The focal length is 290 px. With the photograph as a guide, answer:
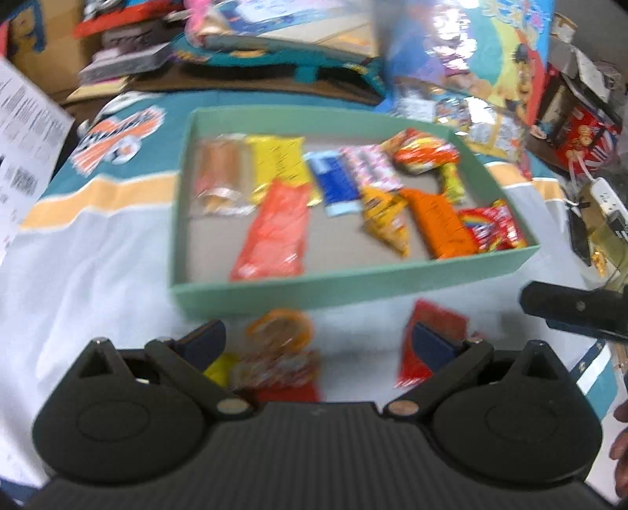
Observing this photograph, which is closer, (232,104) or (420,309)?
(420,309)

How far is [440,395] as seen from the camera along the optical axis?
6.4cm

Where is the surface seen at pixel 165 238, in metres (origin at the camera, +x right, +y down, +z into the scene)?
(-0.145, -0.012, 0.254)

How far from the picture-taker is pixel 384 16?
43.1 centimetres

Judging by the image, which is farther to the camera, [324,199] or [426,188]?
[426,188]

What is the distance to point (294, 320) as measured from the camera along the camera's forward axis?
0.720ft

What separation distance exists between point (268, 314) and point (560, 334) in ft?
1.20

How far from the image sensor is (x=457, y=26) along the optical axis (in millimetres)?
358

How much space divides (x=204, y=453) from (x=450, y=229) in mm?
314

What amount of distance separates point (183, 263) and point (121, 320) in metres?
0.07

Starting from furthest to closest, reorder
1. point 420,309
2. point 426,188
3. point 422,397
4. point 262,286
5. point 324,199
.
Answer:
point 426,188, point 324,199, point 420,309, point 262,286, point 422,397

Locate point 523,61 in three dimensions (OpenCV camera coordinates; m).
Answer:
(0.402, -0.369, 0.366)

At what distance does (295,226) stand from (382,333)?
12.0 cm

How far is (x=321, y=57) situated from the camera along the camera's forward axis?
44.5 cm

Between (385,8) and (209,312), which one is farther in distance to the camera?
(385,8)

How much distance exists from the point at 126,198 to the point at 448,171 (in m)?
0.41

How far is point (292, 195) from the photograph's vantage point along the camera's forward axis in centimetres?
27.5

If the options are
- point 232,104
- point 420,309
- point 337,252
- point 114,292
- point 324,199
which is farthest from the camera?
point 232,104

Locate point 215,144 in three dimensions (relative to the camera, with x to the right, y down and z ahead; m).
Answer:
(-0.114, -0.120, 0.299)

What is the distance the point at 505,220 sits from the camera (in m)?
0.30

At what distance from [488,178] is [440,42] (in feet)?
0.88

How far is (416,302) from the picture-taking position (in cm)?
26.3

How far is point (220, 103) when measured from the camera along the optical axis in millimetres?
418
